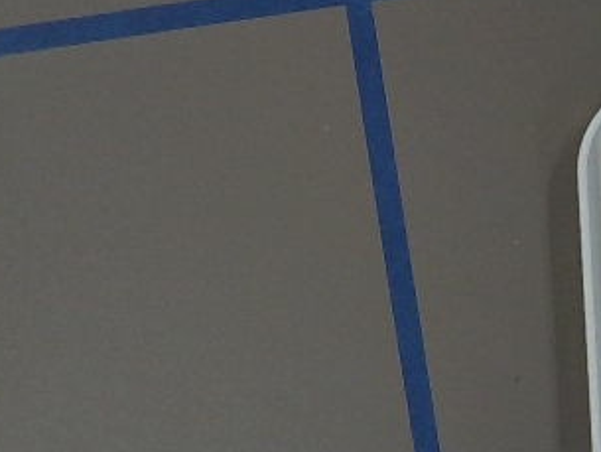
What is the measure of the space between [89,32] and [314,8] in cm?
8.5

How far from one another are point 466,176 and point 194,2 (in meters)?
0.122

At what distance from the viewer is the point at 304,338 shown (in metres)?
0.359

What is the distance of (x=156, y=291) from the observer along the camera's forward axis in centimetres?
36.2

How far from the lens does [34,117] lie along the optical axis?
0.359 m

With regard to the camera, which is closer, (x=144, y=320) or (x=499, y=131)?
(x=499, y=131)

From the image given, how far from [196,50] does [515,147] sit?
126 mm

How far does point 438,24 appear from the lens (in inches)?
13.36

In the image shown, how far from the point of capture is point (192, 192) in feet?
1.170

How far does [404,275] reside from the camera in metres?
0.352

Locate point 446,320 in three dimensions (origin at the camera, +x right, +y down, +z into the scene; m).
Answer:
(0.056, 0.037, 0.352)

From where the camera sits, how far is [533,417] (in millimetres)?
353

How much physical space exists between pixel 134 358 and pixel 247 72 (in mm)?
118

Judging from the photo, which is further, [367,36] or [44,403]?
[44,403]

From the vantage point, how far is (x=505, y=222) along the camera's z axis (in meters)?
0.345

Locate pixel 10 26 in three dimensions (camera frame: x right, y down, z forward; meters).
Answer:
(-0.108, -0.075, 0.356)

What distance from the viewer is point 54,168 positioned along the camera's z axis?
361 millimetres

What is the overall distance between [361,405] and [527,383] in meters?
0.065

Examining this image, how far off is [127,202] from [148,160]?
1.8 centimetres

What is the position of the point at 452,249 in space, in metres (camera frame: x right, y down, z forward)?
(0.058, 0.009, 0.348)
